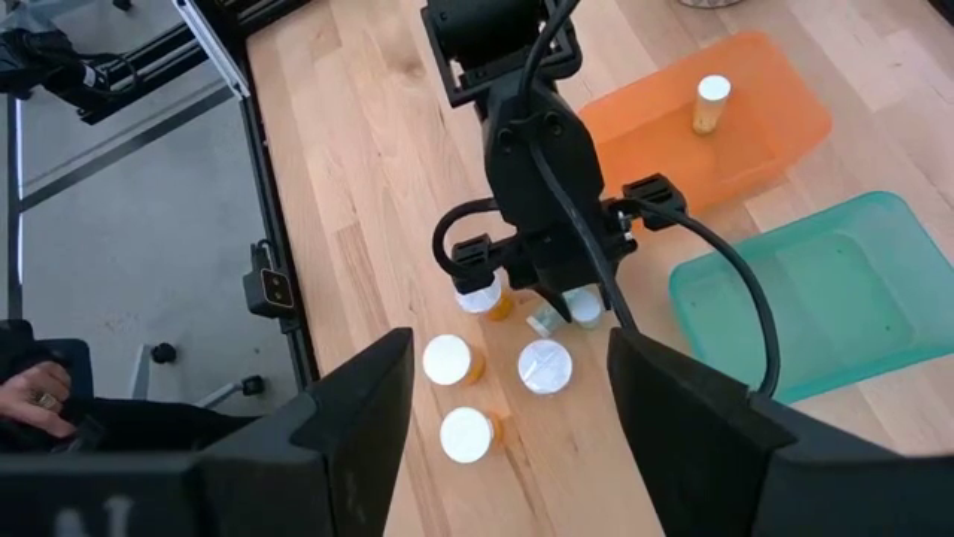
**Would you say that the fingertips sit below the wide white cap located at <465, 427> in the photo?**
no

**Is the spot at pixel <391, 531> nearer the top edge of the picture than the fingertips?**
no

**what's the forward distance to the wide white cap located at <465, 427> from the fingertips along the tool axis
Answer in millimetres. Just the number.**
244

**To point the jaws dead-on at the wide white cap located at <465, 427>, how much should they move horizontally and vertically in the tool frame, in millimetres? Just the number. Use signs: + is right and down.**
[-20, 217]

